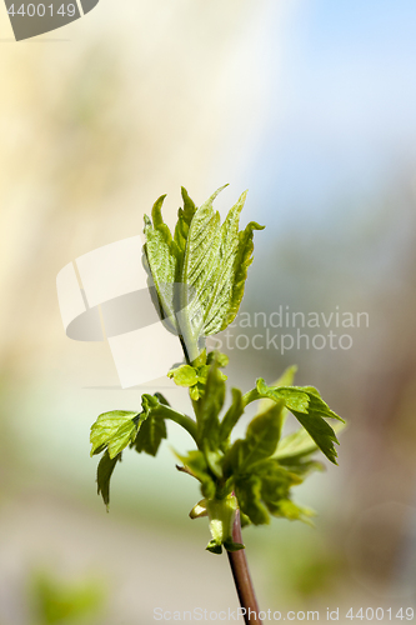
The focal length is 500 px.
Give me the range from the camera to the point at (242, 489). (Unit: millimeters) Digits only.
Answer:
99
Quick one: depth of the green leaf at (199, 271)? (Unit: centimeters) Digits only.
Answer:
11.1
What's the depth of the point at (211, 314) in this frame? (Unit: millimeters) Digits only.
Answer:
112
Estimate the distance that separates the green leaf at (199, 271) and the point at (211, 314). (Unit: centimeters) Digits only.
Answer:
1.0
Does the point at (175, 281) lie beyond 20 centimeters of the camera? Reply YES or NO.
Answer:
NO
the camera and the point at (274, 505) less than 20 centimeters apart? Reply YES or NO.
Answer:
YES
